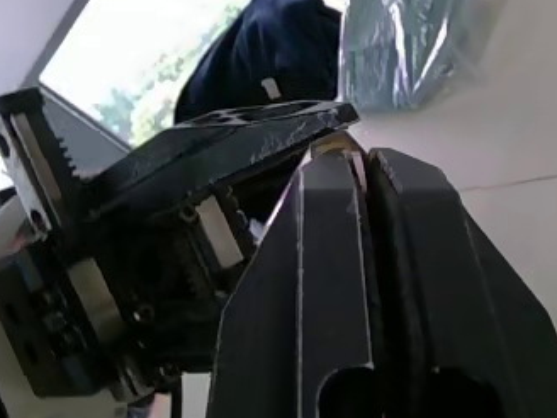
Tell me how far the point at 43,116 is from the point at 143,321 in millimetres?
53

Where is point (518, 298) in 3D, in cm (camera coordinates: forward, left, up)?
(6.8, -2.4, -0.9)

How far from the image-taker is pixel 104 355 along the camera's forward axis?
0.500 ft

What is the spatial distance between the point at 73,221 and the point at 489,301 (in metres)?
0.108

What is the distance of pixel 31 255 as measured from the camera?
0.148 m

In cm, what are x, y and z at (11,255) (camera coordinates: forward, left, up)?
(15.4, 5.9, -1.0)

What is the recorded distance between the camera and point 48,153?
15.3 cm

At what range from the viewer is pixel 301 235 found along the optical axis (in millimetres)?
73

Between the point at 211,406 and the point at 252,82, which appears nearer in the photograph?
the point at 211,406

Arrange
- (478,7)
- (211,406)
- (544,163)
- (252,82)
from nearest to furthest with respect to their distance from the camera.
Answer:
(211,406)
(544,163)
(478,7)
(252,82)

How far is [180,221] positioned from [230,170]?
0.091ft

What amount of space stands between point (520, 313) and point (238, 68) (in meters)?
0.908

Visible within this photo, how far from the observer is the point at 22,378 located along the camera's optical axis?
6.33 inches

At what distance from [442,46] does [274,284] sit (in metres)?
0.477

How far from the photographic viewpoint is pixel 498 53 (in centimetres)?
47.9

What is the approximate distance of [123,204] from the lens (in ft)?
0.490

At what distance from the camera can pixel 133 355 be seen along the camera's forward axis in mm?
157

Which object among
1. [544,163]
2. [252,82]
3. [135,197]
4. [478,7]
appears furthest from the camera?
[252,82]

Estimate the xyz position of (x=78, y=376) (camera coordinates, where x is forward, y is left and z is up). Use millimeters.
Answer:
(152, 43, -36)

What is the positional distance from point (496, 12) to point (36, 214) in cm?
44.8

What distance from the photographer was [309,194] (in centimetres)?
7.9

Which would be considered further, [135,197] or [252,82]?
[252,82]

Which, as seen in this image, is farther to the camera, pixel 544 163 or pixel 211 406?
pixel 544 163
